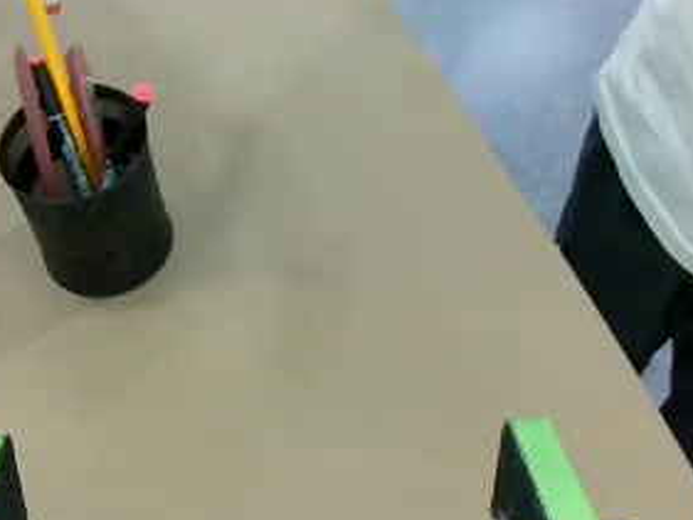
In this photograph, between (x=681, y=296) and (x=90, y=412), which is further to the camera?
(x=681, y=296)

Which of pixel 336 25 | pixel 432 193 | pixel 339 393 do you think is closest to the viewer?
pixel 339 393

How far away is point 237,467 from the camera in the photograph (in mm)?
465

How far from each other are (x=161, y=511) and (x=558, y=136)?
4.979ft

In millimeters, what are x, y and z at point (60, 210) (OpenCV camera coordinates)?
(-145, -24, 441)

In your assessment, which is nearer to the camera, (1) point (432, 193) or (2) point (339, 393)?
(2) point (339, 393)

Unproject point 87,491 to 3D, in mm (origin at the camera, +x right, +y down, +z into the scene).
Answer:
(-135, 125, 454)

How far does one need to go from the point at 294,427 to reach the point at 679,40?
0.375 meters

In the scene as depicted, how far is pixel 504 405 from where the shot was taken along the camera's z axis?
0.486 metres

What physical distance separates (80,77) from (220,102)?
0.155 meters

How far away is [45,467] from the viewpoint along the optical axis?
46.0 centimetres

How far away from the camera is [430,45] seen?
6.421 ft

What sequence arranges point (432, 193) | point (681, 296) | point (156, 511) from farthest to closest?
point (681, 296), point (432, 193), point (156, 511)

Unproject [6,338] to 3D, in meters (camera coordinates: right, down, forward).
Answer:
(-0.199, 0.049, 0.500)

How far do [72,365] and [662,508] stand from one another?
33.7cm

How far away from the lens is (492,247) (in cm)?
54.1

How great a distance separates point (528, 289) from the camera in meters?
0.525

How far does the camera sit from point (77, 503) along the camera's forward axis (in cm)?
45.1

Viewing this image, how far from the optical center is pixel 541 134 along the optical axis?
1.817 metres

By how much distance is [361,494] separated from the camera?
45.9 centimetres

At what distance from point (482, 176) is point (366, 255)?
0.314ft

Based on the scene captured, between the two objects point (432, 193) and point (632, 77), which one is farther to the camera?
point (632, 77)

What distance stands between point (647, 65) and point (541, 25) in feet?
4.666
